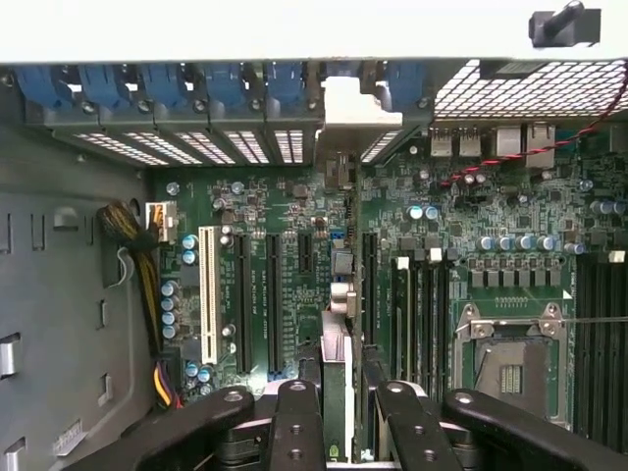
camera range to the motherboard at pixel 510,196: 0.25 m
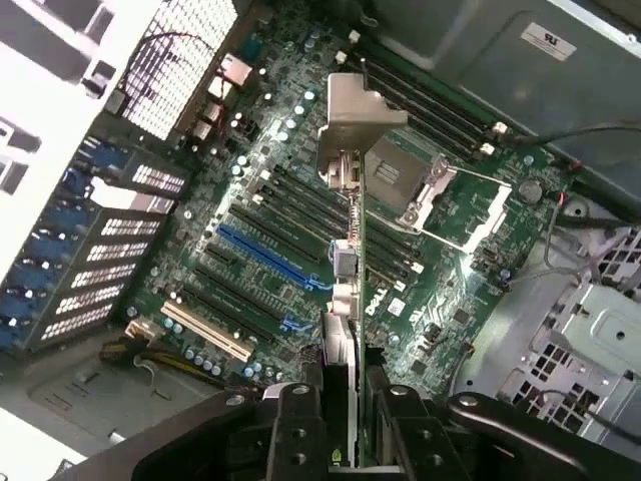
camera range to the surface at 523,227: 0.34 m
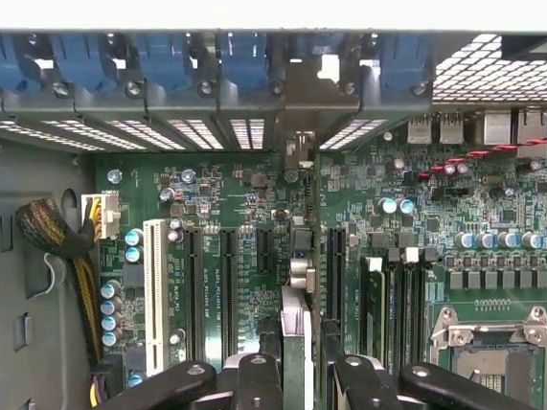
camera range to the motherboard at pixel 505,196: 0.22 m
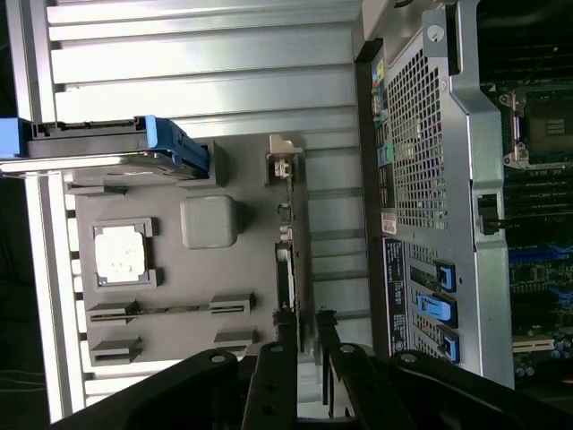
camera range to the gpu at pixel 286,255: 0.26 m
